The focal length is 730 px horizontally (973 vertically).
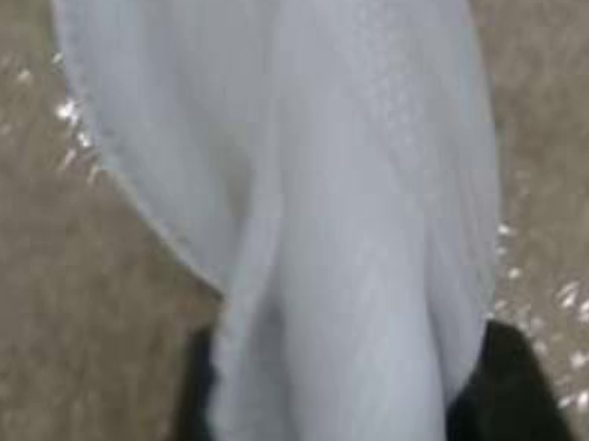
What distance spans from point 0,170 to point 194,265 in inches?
1.85

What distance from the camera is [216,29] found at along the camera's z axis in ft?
0.418

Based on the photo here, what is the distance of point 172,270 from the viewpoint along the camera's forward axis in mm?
137

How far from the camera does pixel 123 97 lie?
5.54 inches

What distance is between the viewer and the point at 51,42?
16.2 cm

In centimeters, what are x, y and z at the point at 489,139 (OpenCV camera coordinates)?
(3.9, -1.2, 14.8)

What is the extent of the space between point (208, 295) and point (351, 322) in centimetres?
4.0

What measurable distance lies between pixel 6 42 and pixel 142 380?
7.1 cm

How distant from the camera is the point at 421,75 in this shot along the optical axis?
12.0 cm

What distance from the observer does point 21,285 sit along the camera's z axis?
139 mm

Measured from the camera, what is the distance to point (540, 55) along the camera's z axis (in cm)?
16.0

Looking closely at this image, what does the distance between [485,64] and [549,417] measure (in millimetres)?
75

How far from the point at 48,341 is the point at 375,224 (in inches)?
2.59

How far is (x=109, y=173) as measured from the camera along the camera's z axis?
0.472 feet

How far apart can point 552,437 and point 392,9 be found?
0.183 feet

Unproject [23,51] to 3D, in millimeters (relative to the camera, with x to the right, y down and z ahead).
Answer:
(-60, -28, 162)

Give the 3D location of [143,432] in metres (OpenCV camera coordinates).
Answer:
(-0.027, 0.029, 0.128)

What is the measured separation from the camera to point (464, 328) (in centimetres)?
11.1
